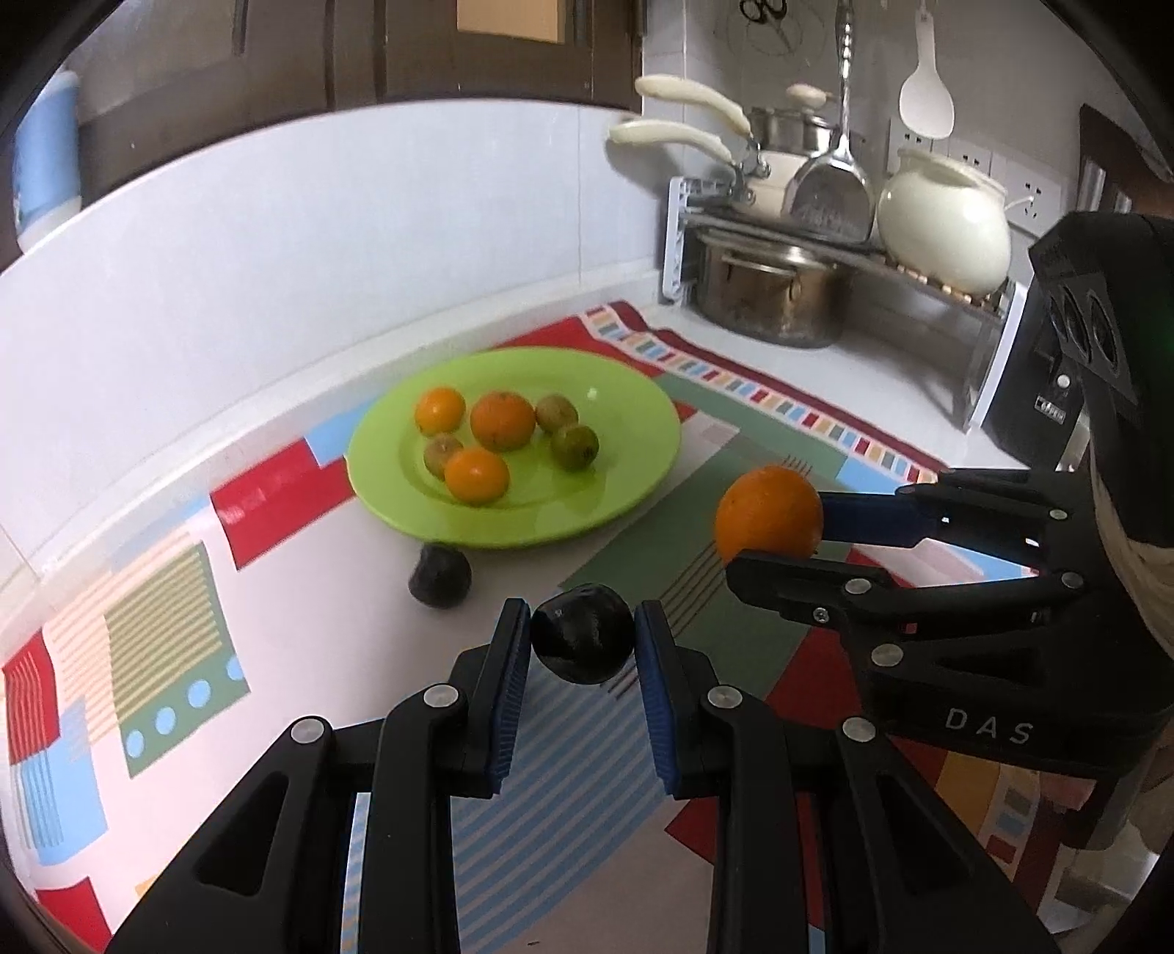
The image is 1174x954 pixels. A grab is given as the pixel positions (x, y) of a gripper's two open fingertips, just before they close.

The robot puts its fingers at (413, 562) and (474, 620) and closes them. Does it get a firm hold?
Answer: Yes

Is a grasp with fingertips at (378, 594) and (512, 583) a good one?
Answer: Yes

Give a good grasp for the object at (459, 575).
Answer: [[395, 570], [501, 602]]

